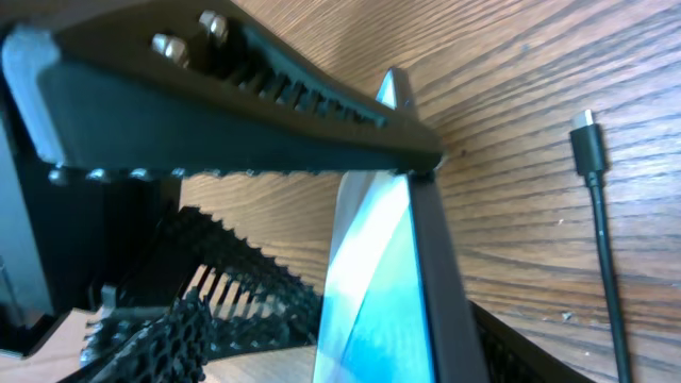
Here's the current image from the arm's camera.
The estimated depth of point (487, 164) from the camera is 18.4 cm.
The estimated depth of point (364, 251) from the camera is 9.5 cm.
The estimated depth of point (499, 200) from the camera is 17.8 cm.
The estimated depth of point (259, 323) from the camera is 12.1 cm.
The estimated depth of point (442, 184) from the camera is 20.4 cm.
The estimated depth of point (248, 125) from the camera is 6.0 cm.
